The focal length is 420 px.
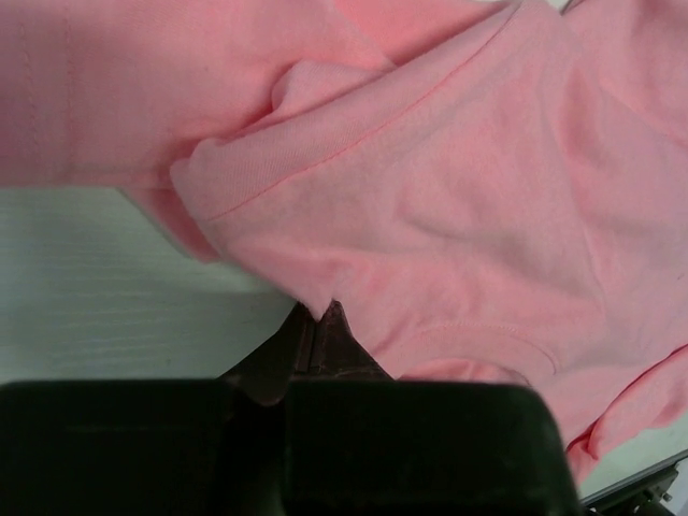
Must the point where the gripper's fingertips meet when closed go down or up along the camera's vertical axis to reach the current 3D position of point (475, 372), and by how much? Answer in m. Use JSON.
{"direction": "down", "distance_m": 0.036}

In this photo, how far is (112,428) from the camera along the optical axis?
0.032 meters

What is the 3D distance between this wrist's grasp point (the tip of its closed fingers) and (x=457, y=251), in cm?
5.6

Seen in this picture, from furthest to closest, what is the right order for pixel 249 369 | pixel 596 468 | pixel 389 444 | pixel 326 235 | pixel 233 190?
pixel 596 468 → pixel 326 235 → pixel 233 190 → pixel 249 369 → pixel 389 444

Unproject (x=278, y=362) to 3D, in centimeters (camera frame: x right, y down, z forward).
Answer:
(-1.2, 2.1, 8.9)

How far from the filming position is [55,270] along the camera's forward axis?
0.106 meters

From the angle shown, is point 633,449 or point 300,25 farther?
point 633,449

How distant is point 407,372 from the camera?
17.9cm

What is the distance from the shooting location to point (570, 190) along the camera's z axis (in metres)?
0.172

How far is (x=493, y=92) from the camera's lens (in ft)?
0.435

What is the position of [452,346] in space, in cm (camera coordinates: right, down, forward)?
(5.0, 3.7, 18.3)

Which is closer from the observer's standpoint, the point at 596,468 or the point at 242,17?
the point at 242,17

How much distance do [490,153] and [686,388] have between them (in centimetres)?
34.2

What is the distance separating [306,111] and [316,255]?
4.2 centimetres

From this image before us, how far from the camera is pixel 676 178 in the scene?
0.205 m

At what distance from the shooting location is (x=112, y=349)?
12.2 centimetres

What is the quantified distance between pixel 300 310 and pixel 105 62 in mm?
80

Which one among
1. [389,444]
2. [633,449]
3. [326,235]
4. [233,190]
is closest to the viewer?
[389,444]

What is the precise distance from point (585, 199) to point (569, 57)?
0.203 feet

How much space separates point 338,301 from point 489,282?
7.3 centimetres

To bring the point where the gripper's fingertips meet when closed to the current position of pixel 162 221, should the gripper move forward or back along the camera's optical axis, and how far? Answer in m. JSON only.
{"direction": "back", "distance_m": 0.037}

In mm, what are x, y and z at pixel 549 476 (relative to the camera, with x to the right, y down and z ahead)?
(15, 15, 30)

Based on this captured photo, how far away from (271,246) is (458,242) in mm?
73

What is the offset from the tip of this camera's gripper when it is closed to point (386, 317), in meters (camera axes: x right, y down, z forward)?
(0.024, 0.004, 0.007)

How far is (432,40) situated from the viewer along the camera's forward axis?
0.402 ft

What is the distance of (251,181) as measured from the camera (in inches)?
4.20
